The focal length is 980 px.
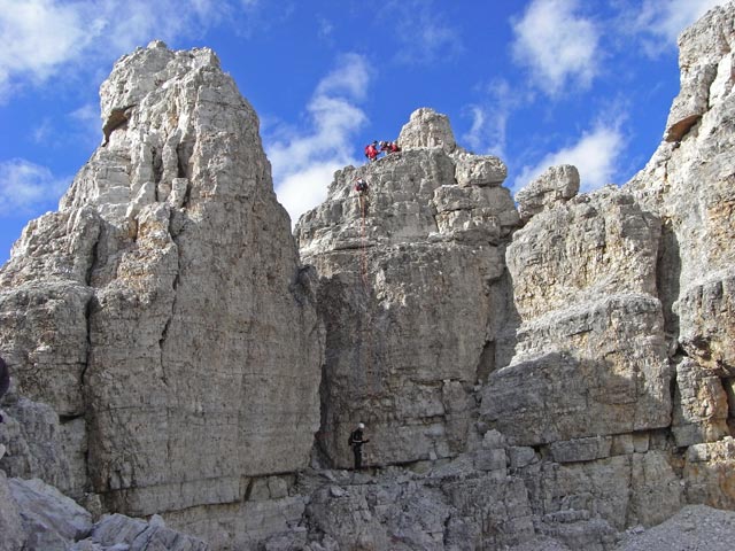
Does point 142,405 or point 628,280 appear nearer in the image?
point 142,405

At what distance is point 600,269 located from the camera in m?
28.0

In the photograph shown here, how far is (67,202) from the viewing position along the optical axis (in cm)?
2545

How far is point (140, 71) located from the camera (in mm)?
26984

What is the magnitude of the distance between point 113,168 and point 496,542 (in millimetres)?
13545

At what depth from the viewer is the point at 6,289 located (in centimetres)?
2111

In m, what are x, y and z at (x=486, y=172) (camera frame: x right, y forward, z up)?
(3.83, 31.47, 3.31)

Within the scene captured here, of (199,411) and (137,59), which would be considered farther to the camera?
(137,59)

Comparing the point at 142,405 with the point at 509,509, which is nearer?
the point at 142,405

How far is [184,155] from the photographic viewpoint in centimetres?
2428

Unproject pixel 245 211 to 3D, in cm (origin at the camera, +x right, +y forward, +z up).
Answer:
(-297, 2375, 155)

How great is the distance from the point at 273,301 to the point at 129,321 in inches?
173

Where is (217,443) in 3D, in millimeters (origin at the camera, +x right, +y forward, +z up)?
(-3426, 22344, -3846)

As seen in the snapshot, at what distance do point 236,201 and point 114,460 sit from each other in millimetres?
6860

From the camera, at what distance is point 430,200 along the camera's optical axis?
103 ft

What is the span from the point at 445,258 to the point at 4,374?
58.1 feet

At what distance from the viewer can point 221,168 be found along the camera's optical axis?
2359 centimetres

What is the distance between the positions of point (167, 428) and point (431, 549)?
7510 mm

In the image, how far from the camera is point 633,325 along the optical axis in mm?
26078

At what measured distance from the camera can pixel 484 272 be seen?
99.9 ft

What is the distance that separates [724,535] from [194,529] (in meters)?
12.4
